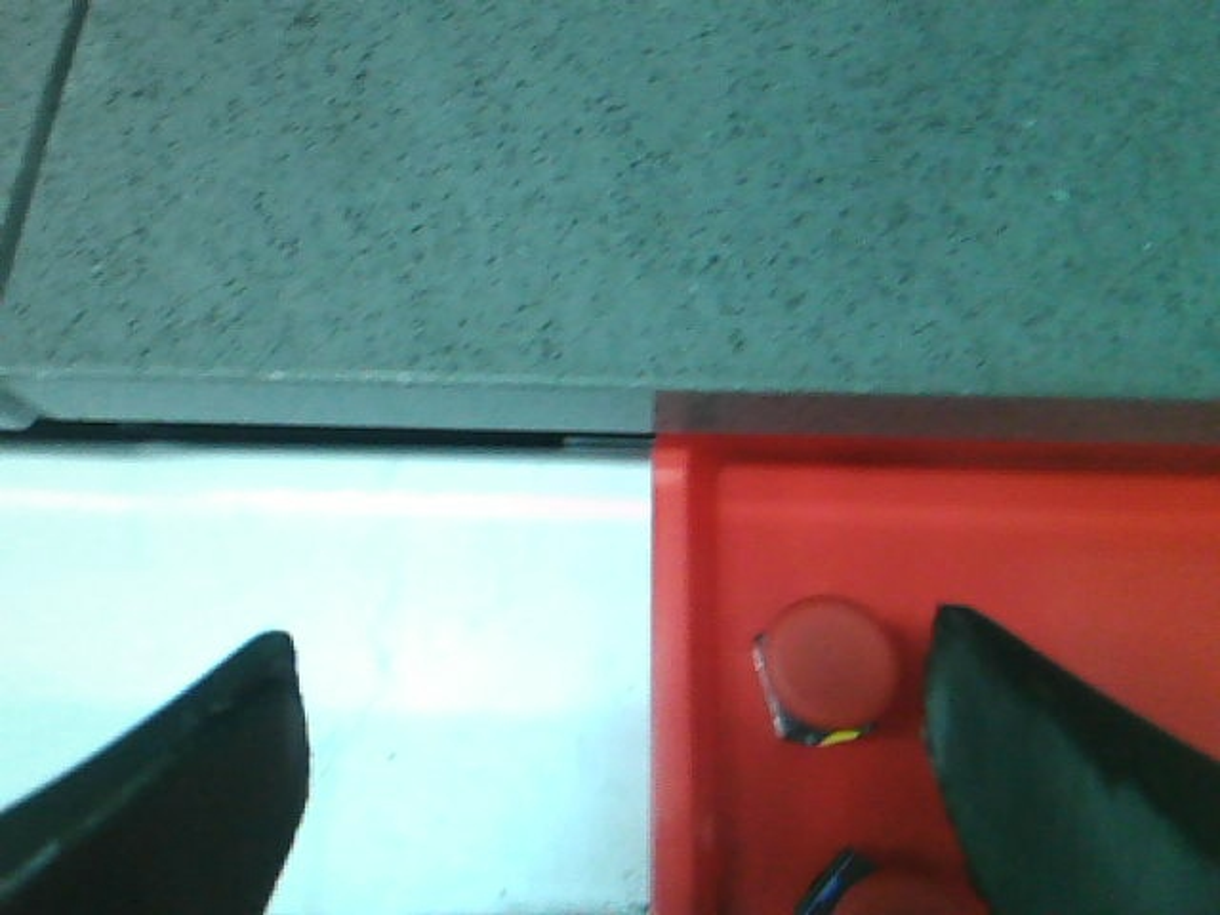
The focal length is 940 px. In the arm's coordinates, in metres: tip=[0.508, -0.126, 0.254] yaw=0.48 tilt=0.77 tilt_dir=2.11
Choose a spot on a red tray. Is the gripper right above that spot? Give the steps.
Red tray: at (1077, 544)
Where the gripper would land: (662, 788)
Offset right in the image ≈ 0.155 m
Offset up in the image ≈ 0.084 m
Image right, in the arm's axes = (cos(yaw), sin(yaw)) = (cos(0.48), sin(0.48)) = (0.887, 0.462)
Image up, in the arm's axes = (-sin(yaw), cos(yaw)) = (-0.462, 0.887)
Move = offset right × image right + offset up × image up = 0.155 × (0.887, 0.462) + 0.084 × (-0.462, 0.887) = (0.099, 0.146) m
New position = tip + move = (0.508, -0.126) + (0.099, 0.146) = (0.607, 0.020) m
Distance to move = √(0.099² + 0.146²) = 0.176 m
Lined up (within 0.02 m)? 0.176 ≥ 0.02, so no
